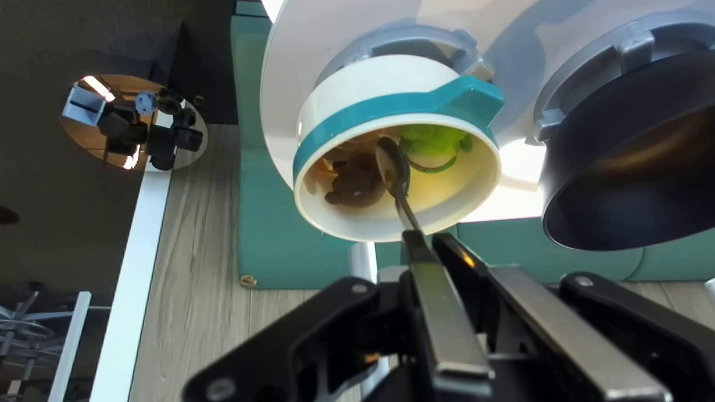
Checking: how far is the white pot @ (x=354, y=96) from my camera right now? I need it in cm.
22.2 centimetres.
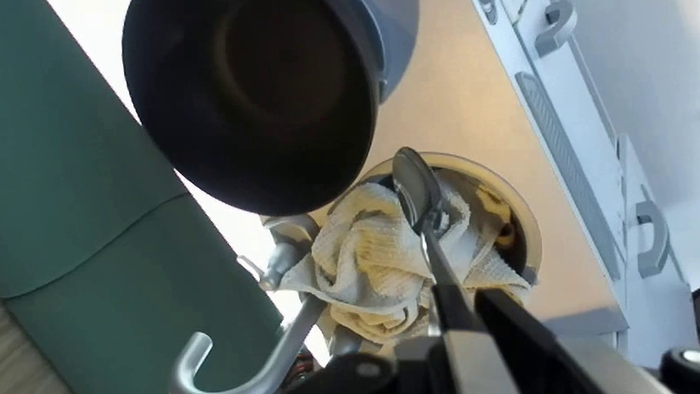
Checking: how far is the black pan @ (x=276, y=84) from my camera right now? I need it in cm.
45.1 centimetres.
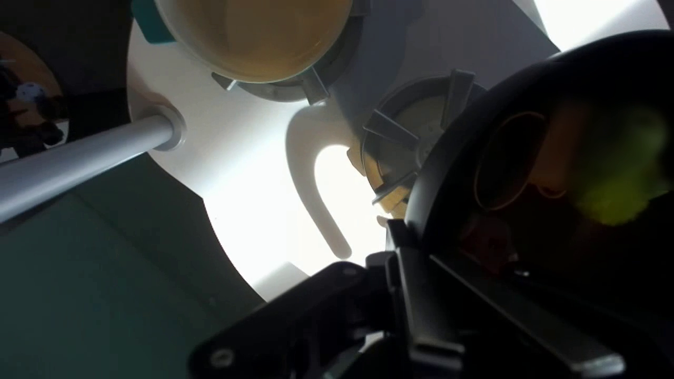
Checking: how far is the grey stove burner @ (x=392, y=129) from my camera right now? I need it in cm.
31.2 centimetres.
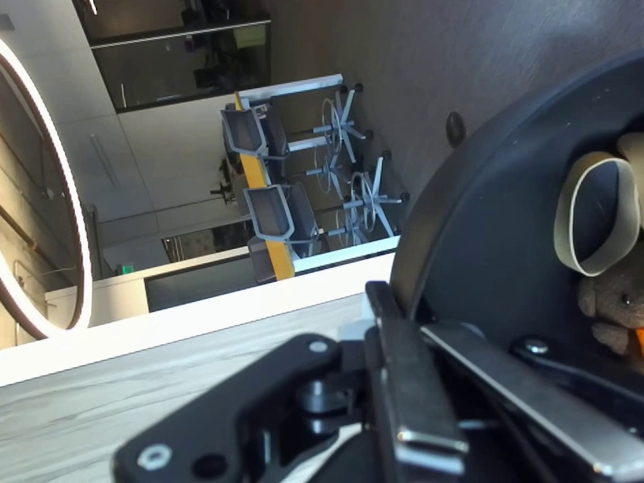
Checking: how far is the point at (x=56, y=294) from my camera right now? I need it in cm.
492.6 centimetres.
